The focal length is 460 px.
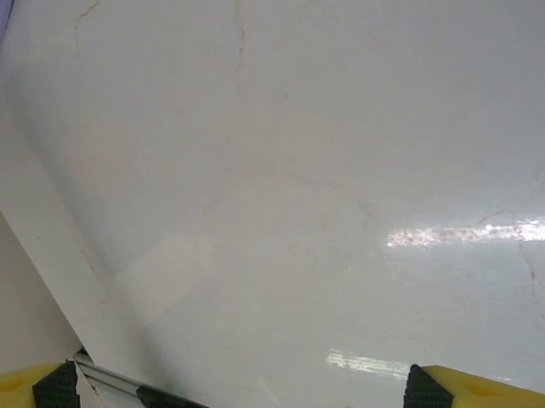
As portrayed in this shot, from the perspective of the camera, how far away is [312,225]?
0.284m

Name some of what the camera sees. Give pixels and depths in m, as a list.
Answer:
- pale marble-patterned tabletop (330, 178): 0.259 m

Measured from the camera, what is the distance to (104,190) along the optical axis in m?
0.418

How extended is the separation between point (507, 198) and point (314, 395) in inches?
9.48

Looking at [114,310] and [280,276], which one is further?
[114,310]

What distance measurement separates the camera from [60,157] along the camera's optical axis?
0.441 metres

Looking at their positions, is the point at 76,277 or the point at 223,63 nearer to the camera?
the point at 223,63

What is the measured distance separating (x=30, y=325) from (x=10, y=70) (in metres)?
0.478

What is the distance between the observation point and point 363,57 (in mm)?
216

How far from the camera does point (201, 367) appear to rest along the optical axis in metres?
0.476

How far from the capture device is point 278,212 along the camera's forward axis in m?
0.296

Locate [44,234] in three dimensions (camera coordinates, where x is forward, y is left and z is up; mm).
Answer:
(572, 300, -40)

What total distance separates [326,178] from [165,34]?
13.4cm

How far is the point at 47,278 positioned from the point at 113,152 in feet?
1.222

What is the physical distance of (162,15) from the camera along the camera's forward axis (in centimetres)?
27.5

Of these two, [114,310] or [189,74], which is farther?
[114,310]

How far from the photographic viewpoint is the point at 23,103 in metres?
0.434

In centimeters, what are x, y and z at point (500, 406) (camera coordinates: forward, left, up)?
(7.3, -3.6, -3.2)
